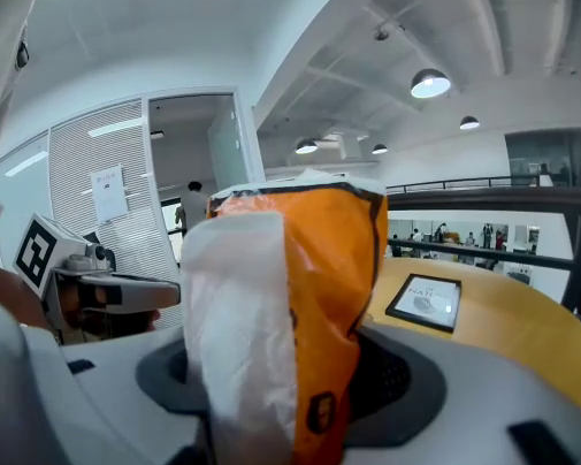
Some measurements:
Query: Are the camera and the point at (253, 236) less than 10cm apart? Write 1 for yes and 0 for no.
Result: 1
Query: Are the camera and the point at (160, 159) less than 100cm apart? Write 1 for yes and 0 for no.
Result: 0
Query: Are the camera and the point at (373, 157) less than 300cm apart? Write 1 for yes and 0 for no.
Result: 0
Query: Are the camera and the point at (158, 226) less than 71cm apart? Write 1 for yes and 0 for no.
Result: 0
